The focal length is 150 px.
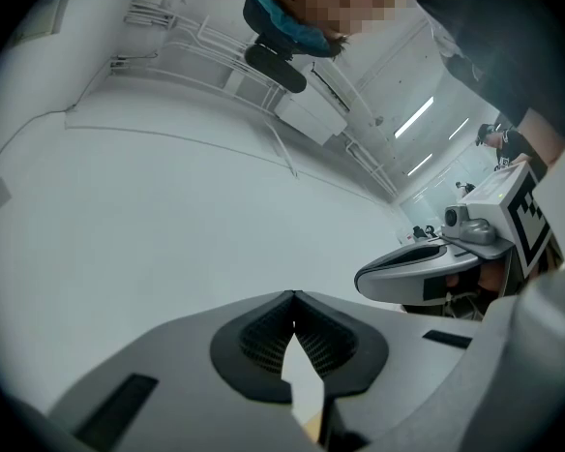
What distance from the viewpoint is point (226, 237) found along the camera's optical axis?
1.836 ft

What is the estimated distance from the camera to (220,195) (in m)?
0.652

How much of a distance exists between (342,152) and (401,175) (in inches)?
156.45

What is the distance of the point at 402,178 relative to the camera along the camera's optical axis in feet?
15.677

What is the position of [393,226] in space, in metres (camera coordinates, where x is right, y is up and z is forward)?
(2.417, -0.045, 2.703)

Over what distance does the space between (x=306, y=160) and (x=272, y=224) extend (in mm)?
1383

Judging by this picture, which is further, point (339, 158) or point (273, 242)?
point (339, 158)

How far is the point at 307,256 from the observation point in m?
0.748

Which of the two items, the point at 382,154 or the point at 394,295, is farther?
the point at 382,154

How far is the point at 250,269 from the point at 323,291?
0.383m

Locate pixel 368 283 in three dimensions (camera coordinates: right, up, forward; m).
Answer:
(0.076, -0.052, 0.114)

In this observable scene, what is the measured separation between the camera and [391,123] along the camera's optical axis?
7.614 ft

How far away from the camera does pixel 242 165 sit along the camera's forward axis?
0.871 m

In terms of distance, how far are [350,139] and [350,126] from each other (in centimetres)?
80.4

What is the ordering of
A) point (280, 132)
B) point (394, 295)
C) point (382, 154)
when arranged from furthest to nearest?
point (382, 154), point (280, 132), point (394, 295)

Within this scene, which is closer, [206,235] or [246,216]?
[206,235]

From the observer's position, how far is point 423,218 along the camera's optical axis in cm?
456.4

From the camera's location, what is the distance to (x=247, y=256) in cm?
56.5

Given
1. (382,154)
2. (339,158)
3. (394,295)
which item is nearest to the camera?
(394,295)

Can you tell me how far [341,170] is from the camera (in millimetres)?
2590

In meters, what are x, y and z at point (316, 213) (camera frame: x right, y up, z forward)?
(0.255, 0.093, 1.062)

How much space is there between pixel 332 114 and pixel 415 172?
227.50 inches

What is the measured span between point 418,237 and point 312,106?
5.403 meters
